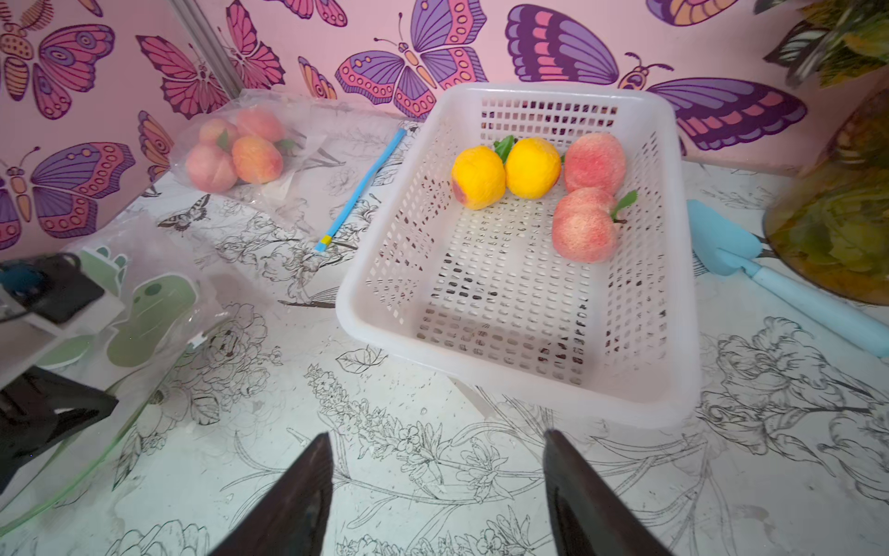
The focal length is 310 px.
With x increasing rightward, is the step dx from the image centre to the basket seen at (640, 384) positive?
=> yes
From which side should air be blown at the basket seen at (640, 384) to move it toward the photo's middle, right or left?
=> right
